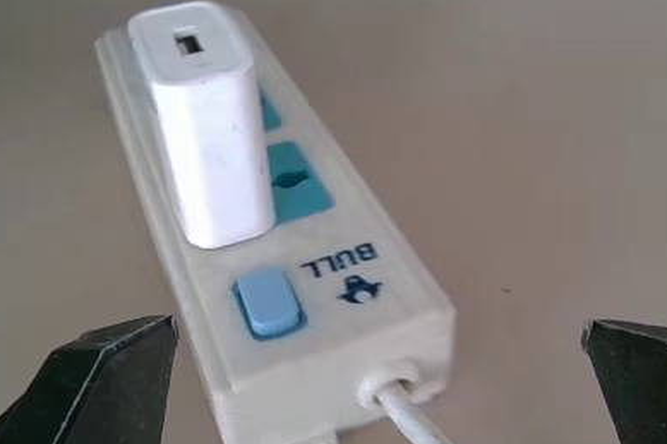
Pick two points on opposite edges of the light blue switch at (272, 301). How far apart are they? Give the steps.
Physical span ≈ 1.3 cm
Edge pixels: (244, 311), (294, 294)
Span in the image = √((294 − 244)² + (311 − 294)²) = 53 px
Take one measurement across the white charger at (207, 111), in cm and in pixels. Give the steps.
Physical span ≈ 6.1 cm
Edge pixels: (180, 4), (240, 240)
Span in the image = √((240 − 180)² + (240 − 4)²) = 244 px
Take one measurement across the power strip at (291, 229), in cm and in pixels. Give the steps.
Physical span ≈ 6.2 cm
Edge pixels: (167, 272), (376, 200)
Span in the image = √((376 − 167)² + (272 − 200)²) = 221 px
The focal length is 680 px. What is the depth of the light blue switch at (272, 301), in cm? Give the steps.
Distance from the camera = focal length × physical span ÷ span in the image = 680 × 1.3 ÷ 53 = 16.7 cm
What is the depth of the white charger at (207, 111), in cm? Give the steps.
Distance from the camera = focal length × physical span ÷ span in the image = 680 × 6.1 ÷ 244 = 17.0 cm
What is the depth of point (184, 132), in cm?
15.4
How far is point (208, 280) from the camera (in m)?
0.174
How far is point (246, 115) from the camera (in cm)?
15.8
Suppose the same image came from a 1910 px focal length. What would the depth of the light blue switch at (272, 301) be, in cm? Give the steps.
Distance from the camera = focal length × physical span ÷ span in the image = 1910 × 1.3 ÷ 53 = 46.8 cm
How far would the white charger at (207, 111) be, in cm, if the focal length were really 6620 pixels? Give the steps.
Distance from the camera = focal length × physical span ÷ span in the image = 6620 × 6.1 ÷ 244 = 165.5 cm
